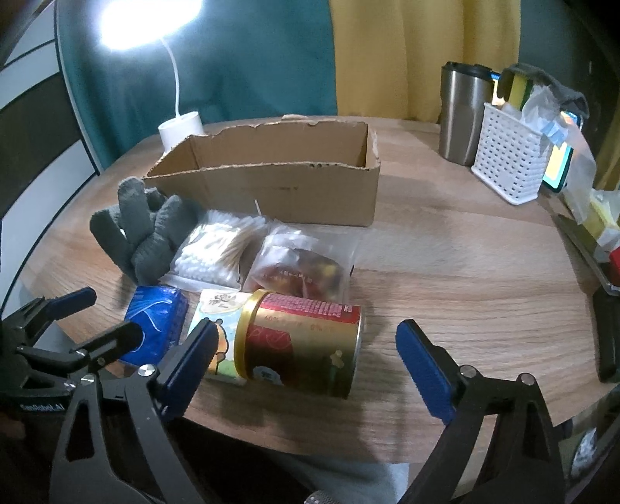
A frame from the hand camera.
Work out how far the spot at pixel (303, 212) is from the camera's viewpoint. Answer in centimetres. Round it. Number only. 22
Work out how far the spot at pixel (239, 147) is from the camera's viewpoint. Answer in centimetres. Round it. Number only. 30
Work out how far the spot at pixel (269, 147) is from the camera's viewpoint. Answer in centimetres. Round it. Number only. 29
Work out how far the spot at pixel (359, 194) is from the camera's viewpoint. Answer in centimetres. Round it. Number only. 20
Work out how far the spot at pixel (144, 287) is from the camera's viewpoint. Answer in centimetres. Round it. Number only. 18
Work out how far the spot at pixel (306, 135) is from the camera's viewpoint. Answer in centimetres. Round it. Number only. 28
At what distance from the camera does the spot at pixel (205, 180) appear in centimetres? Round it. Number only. 21
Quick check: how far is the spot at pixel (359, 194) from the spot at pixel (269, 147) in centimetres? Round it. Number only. 16
